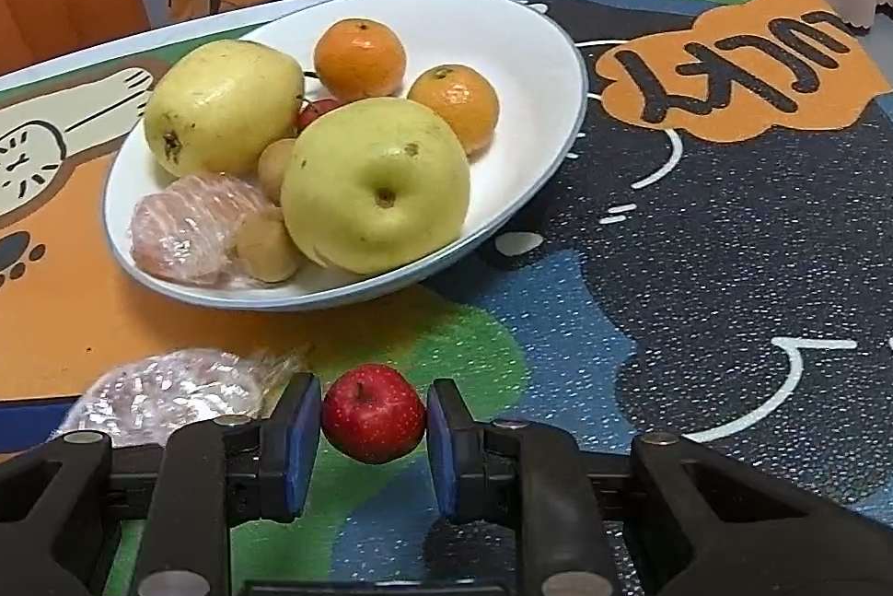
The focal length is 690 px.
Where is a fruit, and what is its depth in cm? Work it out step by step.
Pixel: (375, 193)
Edge pixels: (283, 211), (465, 159)
Span in pixels = √((465 − 283)² + (211 − 159)²) = 189 px
Actual span ≈ 6.1 cm
Depth = focal length × actual span / span in pixels = 690 × 6.1 / 189 = 22.3 cm
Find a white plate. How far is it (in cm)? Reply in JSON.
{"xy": [518, 48], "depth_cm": 29.3}
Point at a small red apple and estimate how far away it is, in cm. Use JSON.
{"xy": [369, 409], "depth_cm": 12.8}
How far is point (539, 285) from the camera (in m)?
0.238
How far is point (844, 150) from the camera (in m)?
0.238
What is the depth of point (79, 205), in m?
0.359
